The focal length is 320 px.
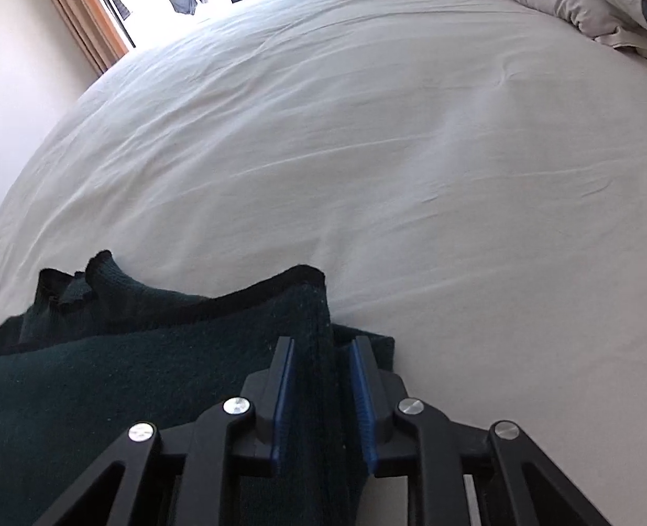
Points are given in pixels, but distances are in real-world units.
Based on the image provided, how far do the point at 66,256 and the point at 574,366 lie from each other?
41.6 centimetres

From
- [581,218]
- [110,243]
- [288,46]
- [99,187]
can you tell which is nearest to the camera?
[581,218]

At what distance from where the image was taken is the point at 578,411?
101mm

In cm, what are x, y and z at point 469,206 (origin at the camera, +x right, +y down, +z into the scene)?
(8.6, -3.4, 17.4)

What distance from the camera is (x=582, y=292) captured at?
0.129 m

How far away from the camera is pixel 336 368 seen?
0.433 ft

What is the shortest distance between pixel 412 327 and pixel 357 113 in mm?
186

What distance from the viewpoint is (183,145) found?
0.291 meters

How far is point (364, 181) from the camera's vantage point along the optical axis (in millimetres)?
203

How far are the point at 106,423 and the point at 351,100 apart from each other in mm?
305

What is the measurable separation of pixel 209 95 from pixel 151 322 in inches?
12.28

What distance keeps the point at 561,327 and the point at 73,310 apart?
0.323 meters

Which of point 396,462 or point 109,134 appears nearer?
point 396,462

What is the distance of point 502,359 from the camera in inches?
4.96

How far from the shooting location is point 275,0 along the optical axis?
2.283 feet

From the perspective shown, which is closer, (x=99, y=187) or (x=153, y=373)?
(x=153, y=373)

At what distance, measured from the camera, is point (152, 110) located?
0.391 meters

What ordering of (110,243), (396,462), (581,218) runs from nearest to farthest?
(396,462) → (581,218) → (110,243)

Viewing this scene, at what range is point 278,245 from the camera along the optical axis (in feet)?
0.628

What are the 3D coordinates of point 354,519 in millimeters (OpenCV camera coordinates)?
(13, 105, 100)

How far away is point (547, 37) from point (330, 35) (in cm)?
32.1

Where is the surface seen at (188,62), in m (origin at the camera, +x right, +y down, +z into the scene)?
(-0.265, -0.395, 0.498)

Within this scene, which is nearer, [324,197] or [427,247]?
[427,247]
